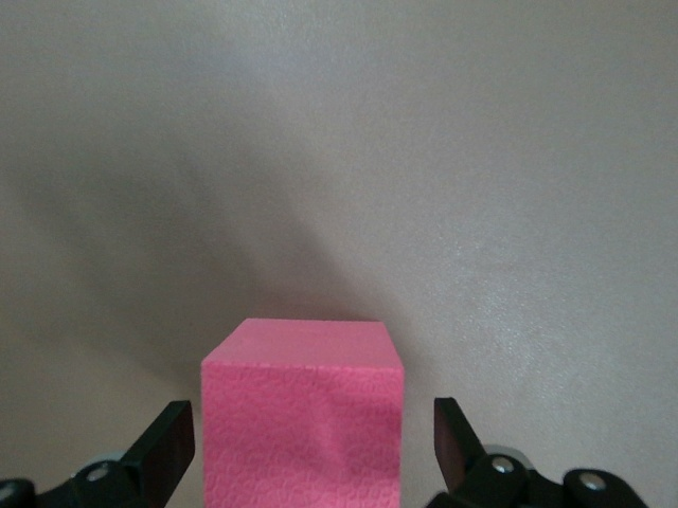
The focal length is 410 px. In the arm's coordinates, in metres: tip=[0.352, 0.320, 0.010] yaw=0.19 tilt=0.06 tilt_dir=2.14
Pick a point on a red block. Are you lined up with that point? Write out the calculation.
Red block: at (303, 412)
Where the gripper would land: (314, 404)
Offset right in the picture ≈ 0.000 m
Offset up in the picture ≈ 0.018 m
Picture right, in the arm's axes = (cos(yaw), sin(yaw)) = (cos(0.19), sin(0.19)) = (0.982, 0.189)
Picture up, in the arm's axes = (-sin(yaw), cos(yaw)) = (-0.189, 0.982)
Move = offset right * picture right + offset up * picture up = 0.000 * (0.982, 0.189) + 0.018 * (-0.189, 0.982) = (-0.003, 0.018) m
New position = tip + move = (0.352, 0.320) + (-0.003, 0.018) = (0.349, 0.338) m
Distance to move = sqrt((-0.003)^2 + 0.018^2) = 0.018 m
Lined up (within 0.02 m)? 0.018 < 0.02, so yes
